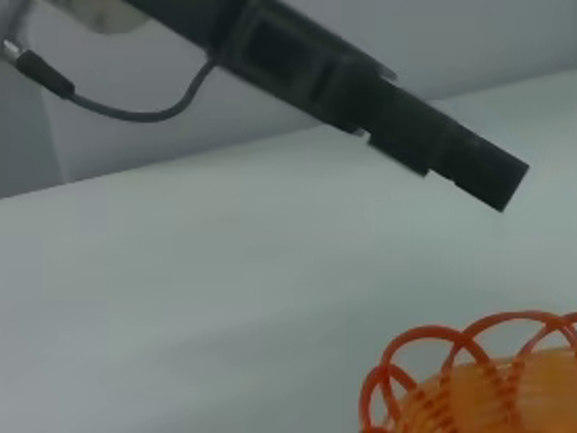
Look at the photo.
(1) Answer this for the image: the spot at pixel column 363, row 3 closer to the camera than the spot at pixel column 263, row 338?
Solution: nope
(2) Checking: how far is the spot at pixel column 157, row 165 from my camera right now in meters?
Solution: roughly 0.874 m
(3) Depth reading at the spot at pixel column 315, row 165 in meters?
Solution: roughly 0.807 m
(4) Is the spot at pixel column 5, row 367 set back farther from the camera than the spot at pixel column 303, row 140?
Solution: nope
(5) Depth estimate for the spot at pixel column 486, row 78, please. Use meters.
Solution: roughly 0.929 m
